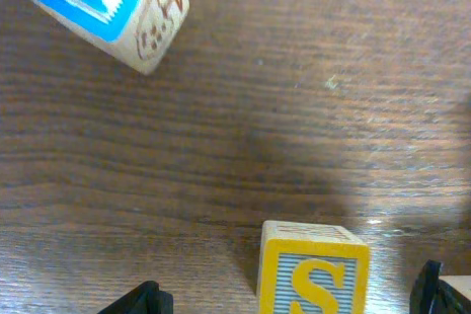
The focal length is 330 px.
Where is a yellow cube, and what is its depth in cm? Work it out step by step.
Position in the image: (313, 268)
Endpoints: (258, 281), (366, 289)
Size in the image = √((366 − 258)² + (289 − 281)²) = 108 px
Actual size ≈ 3.0 cm
Distance from the camera = focal length × actual size / size in the image = 330 × 3.0 / 108 = 9.2 cm
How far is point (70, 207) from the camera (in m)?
0.117
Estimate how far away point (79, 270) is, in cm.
11.8
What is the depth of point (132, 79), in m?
0.117
